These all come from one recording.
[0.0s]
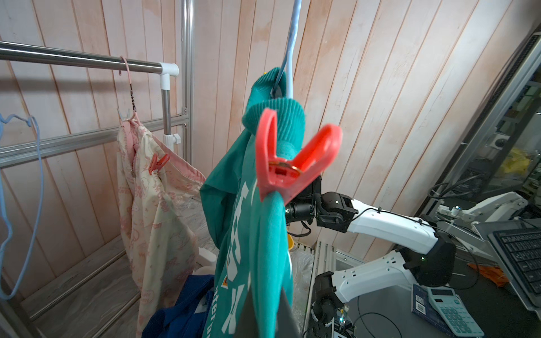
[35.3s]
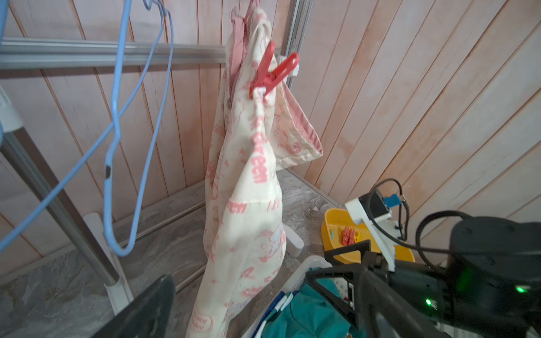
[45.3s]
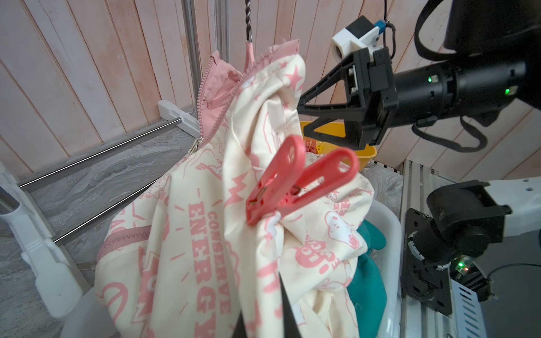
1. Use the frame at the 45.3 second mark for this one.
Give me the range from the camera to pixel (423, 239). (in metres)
0.346 m
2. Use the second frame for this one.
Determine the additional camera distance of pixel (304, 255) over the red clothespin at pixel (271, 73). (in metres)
0.351 m
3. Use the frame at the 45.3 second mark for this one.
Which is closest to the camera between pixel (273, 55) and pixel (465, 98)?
pixel (273, 55)
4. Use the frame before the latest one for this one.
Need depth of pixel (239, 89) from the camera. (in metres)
0.178 m
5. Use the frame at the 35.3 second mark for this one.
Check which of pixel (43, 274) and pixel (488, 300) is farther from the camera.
pixel (43, 274)
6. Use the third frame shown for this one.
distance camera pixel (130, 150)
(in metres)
0.470 m
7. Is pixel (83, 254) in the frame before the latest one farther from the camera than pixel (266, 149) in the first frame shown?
yes
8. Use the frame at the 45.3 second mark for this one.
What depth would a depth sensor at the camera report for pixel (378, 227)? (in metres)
0.289 m
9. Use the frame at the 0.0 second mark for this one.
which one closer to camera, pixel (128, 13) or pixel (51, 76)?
pixel (51, 76)
